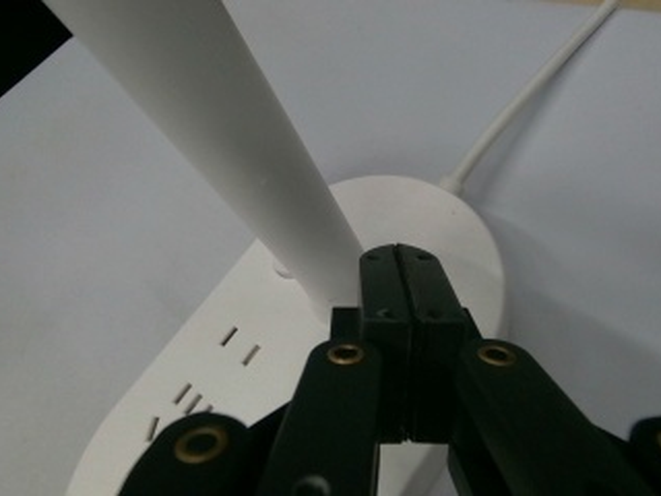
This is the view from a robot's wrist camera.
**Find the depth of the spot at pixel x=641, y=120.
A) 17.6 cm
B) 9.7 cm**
A

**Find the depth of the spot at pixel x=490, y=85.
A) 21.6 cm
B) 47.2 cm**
A

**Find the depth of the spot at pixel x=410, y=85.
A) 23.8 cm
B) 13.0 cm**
A

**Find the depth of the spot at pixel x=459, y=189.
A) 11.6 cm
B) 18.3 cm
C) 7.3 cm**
B

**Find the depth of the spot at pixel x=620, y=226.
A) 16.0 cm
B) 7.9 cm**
A

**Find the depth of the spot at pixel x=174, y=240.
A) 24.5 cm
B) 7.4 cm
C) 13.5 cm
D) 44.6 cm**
A

